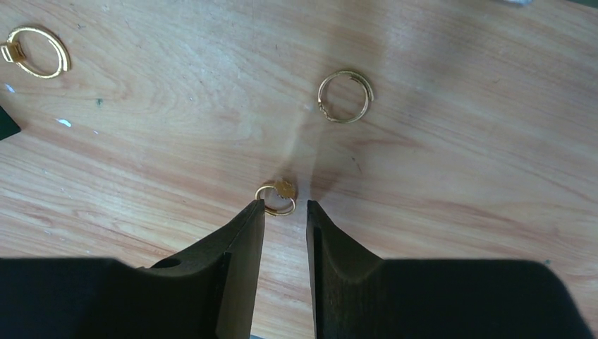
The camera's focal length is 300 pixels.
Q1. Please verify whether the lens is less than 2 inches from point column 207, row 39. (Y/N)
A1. N

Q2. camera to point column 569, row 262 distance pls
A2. around 6.0 inches

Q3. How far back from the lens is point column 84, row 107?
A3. around 5.6 inches

